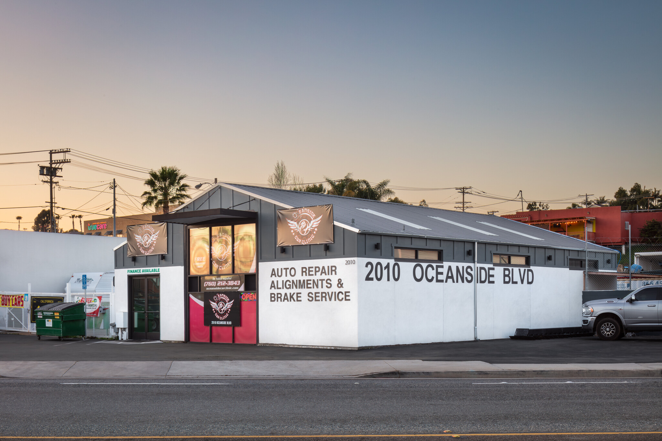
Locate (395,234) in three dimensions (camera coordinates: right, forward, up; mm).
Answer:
(2166, 21125, -454)

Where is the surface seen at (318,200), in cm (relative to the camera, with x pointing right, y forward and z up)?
(-53, 2642, 84)

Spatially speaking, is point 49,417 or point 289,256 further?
point 289,256

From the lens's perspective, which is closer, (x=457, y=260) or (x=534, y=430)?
(x=534, y=430)

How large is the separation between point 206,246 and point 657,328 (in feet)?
54.5

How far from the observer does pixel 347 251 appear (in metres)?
20.3

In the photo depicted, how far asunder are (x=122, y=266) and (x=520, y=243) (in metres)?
17.2

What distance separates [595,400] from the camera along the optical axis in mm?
9984

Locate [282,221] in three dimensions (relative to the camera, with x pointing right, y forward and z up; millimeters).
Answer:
(-1698, 22062, -34)

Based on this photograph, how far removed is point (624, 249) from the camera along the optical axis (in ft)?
205

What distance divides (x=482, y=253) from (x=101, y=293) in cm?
1658

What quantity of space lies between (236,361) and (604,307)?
1372 centimetres

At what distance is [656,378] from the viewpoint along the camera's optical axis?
13023mm

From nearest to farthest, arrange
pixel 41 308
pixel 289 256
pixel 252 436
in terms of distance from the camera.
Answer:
pixel 252 436 → pixel 289 256 → pixel 41 308

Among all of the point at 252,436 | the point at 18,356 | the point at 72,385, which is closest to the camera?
the point at 252,436

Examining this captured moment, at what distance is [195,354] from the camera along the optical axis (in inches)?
728

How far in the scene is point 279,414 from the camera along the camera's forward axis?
351 inches

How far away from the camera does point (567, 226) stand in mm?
67375

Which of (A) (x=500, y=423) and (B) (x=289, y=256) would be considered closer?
(A) (x=500, y=423)

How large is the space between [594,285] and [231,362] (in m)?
22.6

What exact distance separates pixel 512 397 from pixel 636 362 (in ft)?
21.5

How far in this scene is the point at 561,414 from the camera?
8.80 m

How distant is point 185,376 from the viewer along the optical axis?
1365 cm
